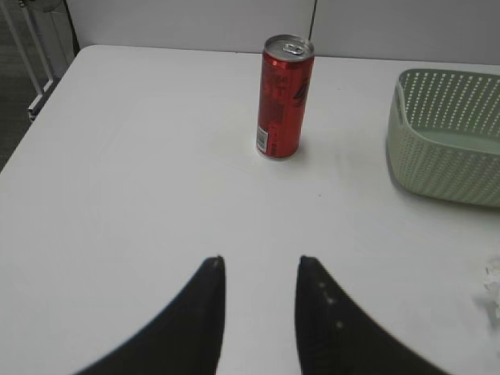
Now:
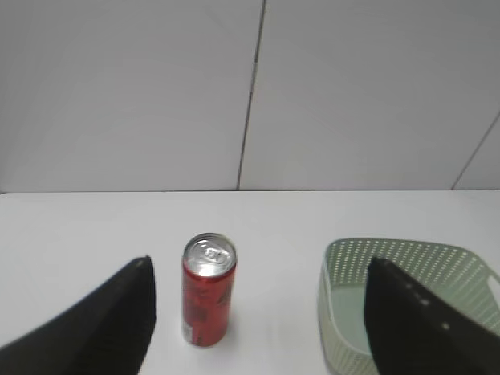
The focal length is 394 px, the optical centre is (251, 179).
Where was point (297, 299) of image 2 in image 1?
[366, 135]
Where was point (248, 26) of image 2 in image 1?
out of view
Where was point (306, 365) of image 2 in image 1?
[373, 181]
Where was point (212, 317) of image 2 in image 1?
[287, 119]
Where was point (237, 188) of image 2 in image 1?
hidden
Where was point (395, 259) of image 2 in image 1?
[472, 97]
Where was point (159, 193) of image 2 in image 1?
[233, 53]
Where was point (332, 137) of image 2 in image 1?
out of view
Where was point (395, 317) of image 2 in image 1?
on the gripper
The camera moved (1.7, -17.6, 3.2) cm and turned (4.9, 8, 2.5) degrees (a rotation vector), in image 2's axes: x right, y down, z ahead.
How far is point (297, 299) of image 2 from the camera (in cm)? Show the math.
Same point in image 1: (366, 135)
Lens distortion: small
Without the rotation = (366, 135) rotated by (-4.9, -8, -2.5) degrees = (307, 166)
Shift in y = 166 - 299 = -133 px
Pixels from centre = 166 - 179 = -13 px
Depth = (focal length * move down - pixels from centre * move ahead) / shift = (394 * (-17.6) - (-13) * 3.2) / (-133) = (-6934.4 - (-41.6)) / (-133) = -6892.8 / (-133) = 51.8 cm
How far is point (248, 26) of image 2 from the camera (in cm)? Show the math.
Same point in image 1: out of view, so can't triangulate
Estimated depth: about 50.6 cm
